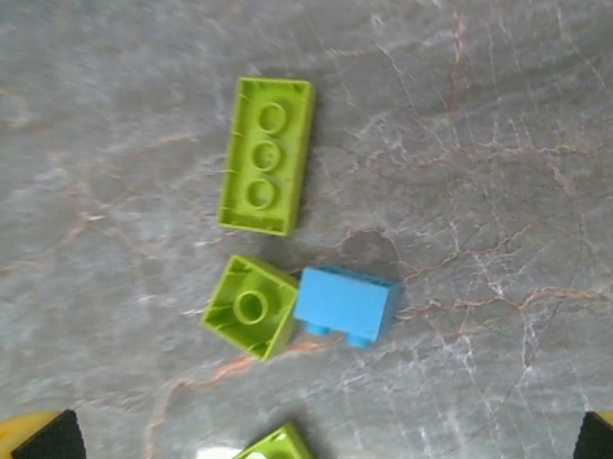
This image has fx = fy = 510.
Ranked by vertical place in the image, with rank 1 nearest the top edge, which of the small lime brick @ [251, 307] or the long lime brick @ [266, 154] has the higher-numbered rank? The small lime brick
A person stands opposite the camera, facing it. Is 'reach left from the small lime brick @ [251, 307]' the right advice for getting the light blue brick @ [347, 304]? Yes
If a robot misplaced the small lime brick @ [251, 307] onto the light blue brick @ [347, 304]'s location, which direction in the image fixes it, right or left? Left
